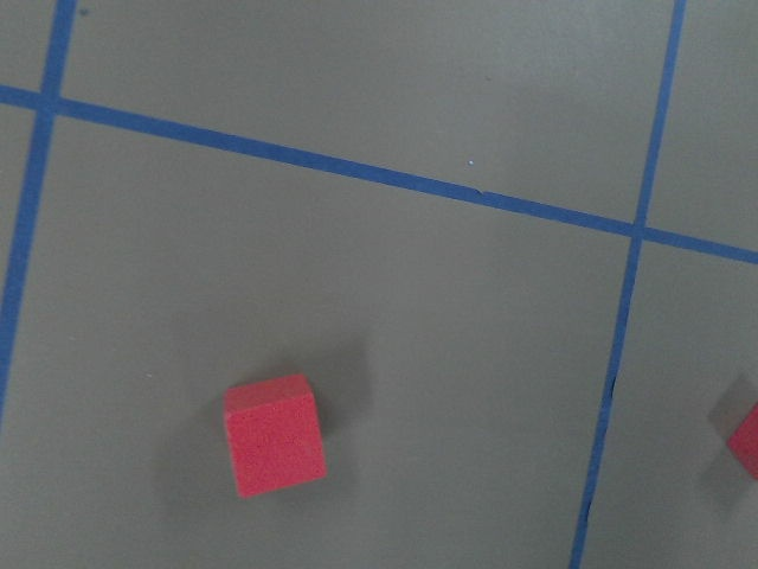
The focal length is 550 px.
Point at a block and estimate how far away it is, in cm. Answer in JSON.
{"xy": [269, 415], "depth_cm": 29.8}
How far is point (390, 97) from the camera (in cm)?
35.7
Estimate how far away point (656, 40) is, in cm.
40.9
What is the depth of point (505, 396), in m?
0.394
